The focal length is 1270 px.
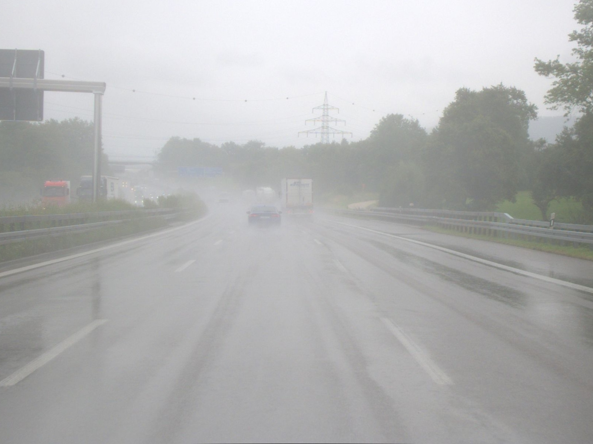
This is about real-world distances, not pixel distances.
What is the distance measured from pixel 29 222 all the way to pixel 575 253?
1635cm

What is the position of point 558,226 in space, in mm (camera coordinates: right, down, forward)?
(8798, 172, 42689)

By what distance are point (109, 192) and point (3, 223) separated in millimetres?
32552

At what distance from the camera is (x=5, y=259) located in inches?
1231

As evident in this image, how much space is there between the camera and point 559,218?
140 ft

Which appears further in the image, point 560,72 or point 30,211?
point 560,72

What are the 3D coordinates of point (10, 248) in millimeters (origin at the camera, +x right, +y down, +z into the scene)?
(-7152, 659, 31812)

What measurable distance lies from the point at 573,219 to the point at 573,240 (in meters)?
0.95

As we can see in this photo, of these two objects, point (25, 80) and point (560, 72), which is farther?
point (560, 72)

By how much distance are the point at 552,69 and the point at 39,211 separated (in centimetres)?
4101

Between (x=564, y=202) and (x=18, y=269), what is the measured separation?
833 inches

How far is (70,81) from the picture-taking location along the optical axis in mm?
66413

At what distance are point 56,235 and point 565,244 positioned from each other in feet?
54.5

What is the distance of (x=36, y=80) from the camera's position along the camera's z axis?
6619cm

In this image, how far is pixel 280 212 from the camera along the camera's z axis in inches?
2633

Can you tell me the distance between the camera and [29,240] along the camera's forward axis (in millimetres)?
34380

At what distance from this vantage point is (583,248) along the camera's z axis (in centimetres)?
3893

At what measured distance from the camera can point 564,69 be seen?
72.1 m

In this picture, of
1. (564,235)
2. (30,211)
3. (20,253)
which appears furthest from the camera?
(564,235)

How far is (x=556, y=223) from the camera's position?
4263cm

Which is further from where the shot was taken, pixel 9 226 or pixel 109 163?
pixel 109 163

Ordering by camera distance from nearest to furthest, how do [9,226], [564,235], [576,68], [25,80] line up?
[9,226]
[564,235]
[25,80]
[576,68]

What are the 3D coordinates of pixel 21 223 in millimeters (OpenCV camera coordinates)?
(-7930, 48, 36614)
